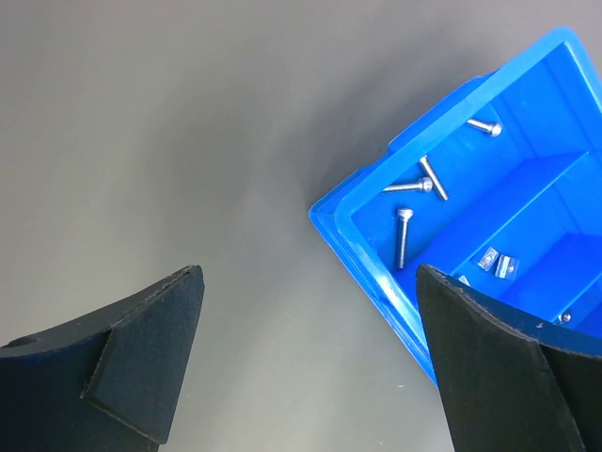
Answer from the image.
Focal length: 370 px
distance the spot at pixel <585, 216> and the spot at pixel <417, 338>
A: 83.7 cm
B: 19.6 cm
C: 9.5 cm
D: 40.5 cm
B
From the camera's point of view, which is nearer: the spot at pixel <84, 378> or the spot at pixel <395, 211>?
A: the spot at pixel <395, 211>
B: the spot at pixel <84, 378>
B
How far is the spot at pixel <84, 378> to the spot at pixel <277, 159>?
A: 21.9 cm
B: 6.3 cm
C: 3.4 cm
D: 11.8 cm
A
